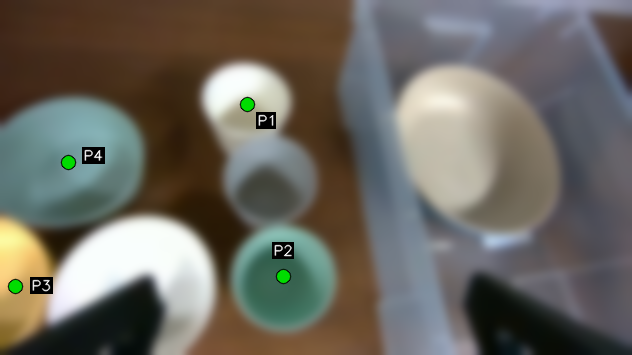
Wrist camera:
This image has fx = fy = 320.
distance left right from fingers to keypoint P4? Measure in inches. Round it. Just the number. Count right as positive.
-10

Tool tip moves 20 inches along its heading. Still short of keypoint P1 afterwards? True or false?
False

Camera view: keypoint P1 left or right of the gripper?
left

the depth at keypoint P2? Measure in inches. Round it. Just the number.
12

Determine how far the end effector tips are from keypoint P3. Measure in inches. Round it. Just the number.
12

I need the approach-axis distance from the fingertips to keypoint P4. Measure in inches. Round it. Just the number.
8

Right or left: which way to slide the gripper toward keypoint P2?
left

